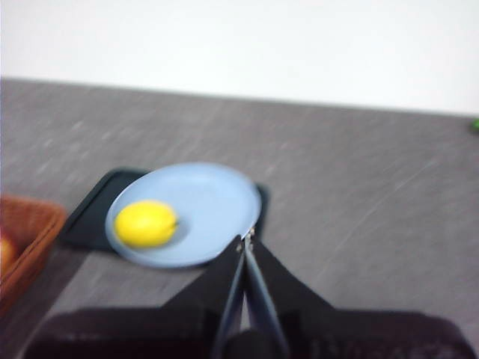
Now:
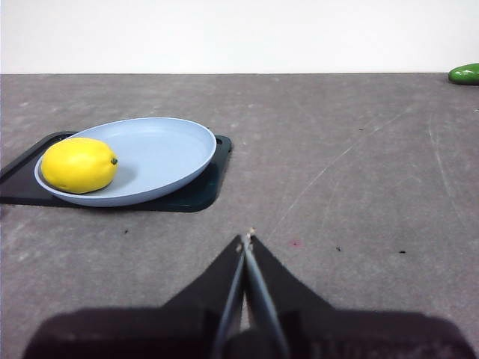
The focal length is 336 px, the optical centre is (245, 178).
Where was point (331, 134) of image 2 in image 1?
[359, 188]
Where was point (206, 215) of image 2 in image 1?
hidden
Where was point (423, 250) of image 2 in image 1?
hidden
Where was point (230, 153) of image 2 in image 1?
[267, 206]
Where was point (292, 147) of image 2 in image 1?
[323, 202]
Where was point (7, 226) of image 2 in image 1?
[86, 274]
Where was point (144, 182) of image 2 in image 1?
[197, 239]
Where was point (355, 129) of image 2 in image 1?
[381, 184]
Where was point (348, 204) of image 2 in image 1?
[372, 275]
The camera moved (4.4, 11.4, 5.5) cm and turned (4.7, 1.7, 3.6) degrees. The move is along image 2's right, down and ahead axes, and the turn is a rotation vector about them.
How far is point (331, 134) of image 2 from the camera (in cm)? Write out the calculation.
Match in image 1: (359, 188)
Lens distortion: small
Corrected for the turn = (359, 188) rotated by (-4.7, -1.7, -3.6) degrees = (350, 209)
Disparity in y = 209 - 134 = 75 px
Pixels from centre = 209 - 178 = 31 px
Depth = (focal length * move down - pixels from centre * move ahead) / disparity = (336 * 11.4 - 31 * 5.5) / 75 = (3830.4 - 170.5) / 75 = 3659.9 / 75 = 48.8 cm
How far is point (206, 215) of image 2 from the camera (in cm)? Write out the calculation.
Match in image 1: hidden, so can't triangulate
Depth ≈ 34.3 cm
